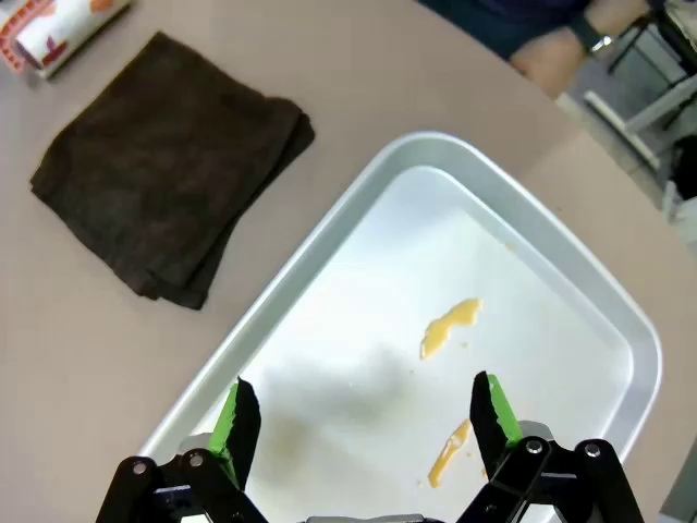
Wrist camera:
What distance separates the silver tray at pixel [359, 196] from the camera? 0.247 metres.
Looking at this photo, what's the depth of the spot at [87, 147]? 0.236 metres.
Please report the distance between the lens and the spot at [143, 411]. 0.225 metres.
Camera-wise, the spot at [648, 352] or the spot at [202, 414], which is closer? The spot at [202, 414].
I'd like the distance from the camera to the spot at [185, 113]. 0.250 metres.
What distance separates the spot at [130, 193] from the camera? 0.233 metres.
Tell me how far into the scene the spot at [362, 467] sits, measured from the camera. 0.236 metres.
